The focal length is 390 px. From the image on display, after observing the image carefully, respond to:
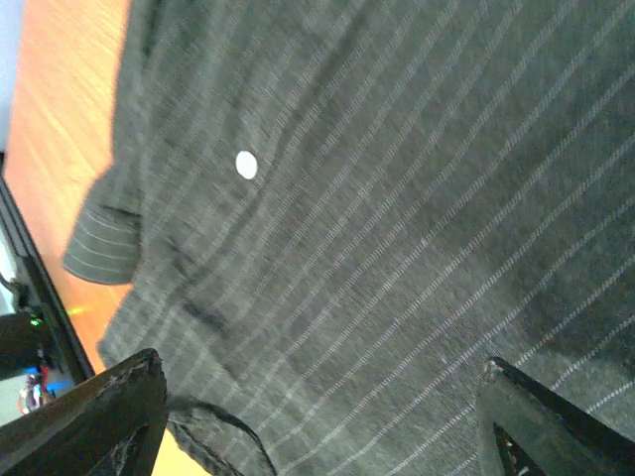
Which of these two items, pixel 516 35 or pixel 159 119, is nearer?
pixel 516 35

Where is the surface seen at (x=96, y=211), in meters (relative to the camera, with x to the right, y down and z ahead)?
(-0.143, -0.016, 0.249)

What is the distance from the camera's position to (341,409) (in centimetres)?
16.4

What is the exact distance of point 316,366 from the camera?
0.569ft

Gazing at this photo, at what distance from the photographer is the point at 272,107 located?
0.603 ft

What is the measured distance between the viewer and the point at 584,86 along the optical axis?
0.107 m

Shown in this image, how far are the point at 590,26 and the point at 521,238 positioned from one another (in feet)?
0.200

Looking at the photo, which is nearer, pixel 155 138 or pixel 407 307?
pixel 407 307

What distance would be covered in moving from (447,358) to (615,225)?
66 millimetres

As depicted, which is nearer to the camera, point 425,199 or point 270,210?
point 425,199

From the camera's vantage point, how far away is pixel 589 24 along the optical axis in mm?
105

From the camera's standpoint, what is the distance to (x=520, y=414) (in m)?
0.075

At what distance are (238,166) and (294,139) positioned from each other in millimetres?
31

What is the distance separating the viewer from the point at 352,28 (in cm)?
15.3

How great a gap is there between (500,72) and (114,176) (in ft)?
0.743

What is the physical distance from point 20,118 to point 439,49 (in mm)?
501

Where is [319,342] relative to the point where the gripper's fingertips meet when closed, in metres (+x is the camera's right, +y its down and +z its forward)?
(0.000, 0.015, 0.077)

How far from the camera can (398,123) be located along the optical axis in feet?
0.470

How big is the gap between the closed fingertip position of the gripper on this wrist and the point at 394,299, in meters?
0.060

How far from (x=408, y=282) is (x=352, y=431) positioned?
0.069 meters

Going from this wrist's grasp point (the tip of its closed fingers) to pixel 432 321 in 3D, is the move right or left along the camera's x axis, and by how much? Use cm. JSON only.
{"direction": "right", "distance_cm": 4.0}

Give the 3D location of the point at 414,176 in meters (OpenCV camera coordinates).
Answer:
(0.035, -0.022, 0.141)

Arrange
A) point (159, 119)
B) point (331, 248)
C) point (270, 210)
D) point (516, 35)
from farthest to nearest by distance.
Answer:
point (159, 119), point (270, 210), point (331, 248), point (516, 35)

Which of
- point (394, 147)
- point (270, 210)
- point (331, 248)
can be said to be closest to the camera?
point (394, 147)

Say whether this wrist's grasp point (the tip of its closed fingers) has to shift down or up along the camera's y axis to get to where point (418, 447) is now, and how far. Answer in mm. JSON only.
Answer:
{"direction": "down", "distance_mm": 46}

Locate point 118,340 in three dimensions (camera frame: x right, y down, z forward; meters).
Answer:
(-0.117, 0.061, 0.226)

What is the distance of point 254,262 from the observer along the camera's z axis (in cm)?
19.2
